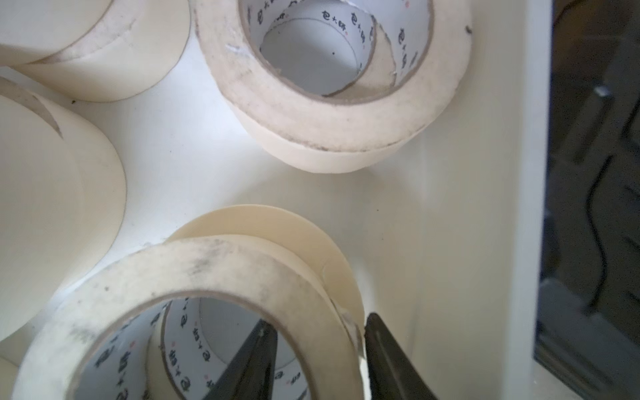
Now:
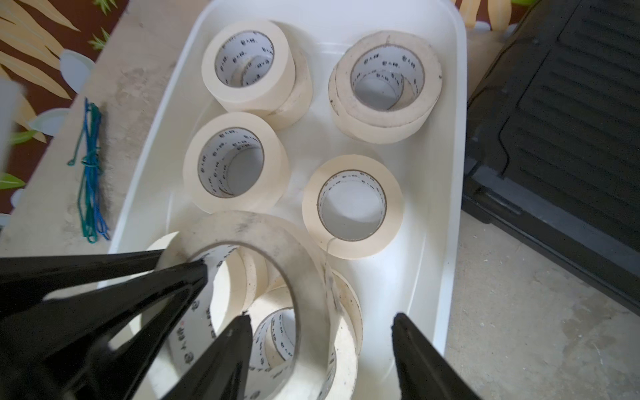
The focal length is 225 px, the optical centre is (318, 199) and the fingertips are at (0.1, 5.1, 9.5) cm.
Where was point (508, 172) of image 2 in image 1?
[606, 304]
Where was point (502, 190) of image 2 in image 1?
[581, 344]
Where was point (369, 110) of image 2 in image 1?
[287, 95]
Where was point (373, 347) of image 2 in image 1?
out of view
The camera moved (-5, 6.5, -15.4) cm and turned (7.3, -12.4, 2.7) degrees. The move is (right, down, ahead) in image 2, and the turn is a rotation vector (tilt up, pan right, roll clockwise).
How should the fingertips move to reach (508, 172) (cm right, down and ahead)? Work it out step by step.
In image 1: (606, 304)
Lens distortion: small
Corrected for the turn = (606, 304) rotated by (-7.3, 12.4, -2.7) degrees = (841, 378)
Disparity in x = 841 - 508 = 333 px
Pixels from centre = 841 - 318 = 523 px
Depth = (focal length · move right - pixels from centre · move ahead) / disparity = (225 · (-5) - 523 · (-15.4)) / 333 = (-1125 - (-8054.2)) / 333 = 6929.2 / 333 = 20.8 cm
Right of the camera ≈ 17.7 cm
Down from the camera ≈ -2.3 cm
From the fingertips = (right, down, depth) - fingertips = (17.7, -2.3, 20.8) - (0.1, 5.1, 9.5) = (17.6, -7.4, 11.3) cm
Would closing now pinch that exact spot? no
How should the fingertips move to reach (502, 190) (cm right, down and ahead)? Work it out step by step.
In image 1: (581, 344)
Lens distortion: small
Corrected for the turn = (581, 344) rotated by (-7.3, 12.4, -2.7) degrees = (805, 442)
Disparity in x = 805 - 502 = 303 px
Pixels from centre = 805 - 318 = 487 px
Depth = (focal length · move right - pixels from centre · move ahead) / disparity = (225 · (-5) - 487 · (-15.4)) / 303 = (-1125 - (-7499.8)) / 303 = 6374.8 / 303 = 21.0 cm
Right of the camera = (x - centre x) · depth / focal length = (502 - 318) · 21.0 / 225 = 17.2 cm
Down from the camera = (y - centre y) · depth / focal length = (190 - 199) · 21.0 / 225 = -0.8 cm
From the fingertips = (right, down, depth) - fingertips = (17.2, -0.8, 21.0) - (0.1, 5.1, 9.5) = (17.1, -5.9, 11.5) cm
Would closing now pinch that exact spot? no
